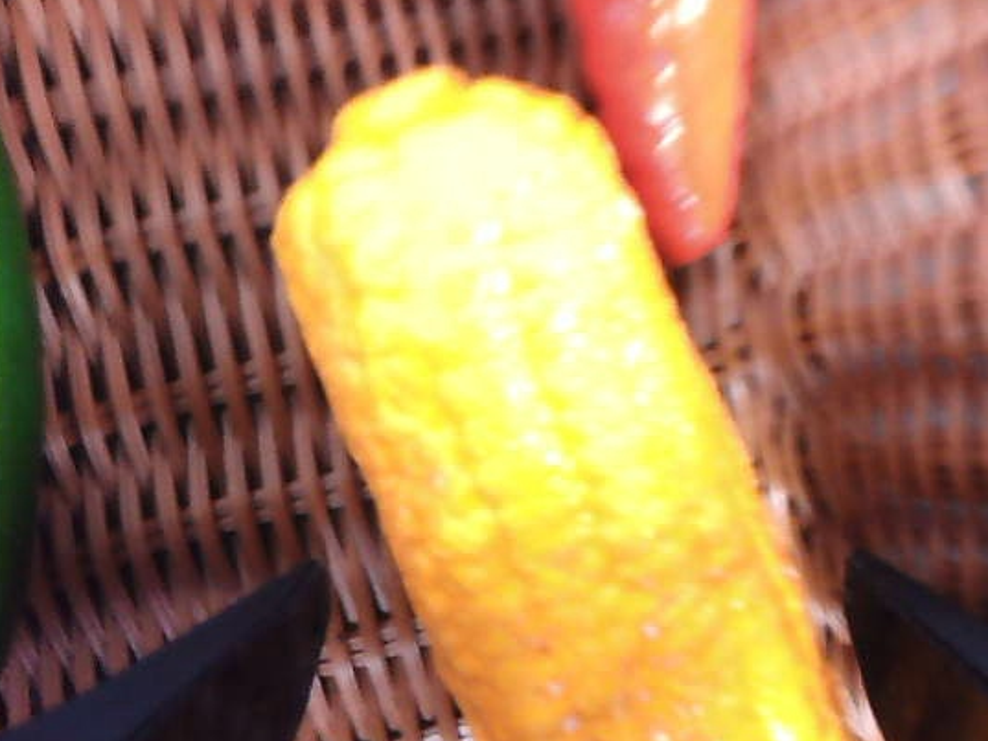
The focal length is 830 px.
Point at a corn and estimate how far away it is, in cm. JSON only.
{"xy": [556, 490], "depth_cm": 9.1}
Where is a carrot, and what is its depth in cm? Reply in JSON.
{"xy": [670, 65], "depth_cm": 11.4}
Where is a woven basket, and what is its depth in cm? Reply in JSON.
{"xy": [906, 306], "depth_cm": 11.6}
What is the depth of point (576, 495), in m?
0.091
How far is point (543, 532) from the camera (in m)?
0.092
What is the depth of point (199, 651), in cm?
9.3
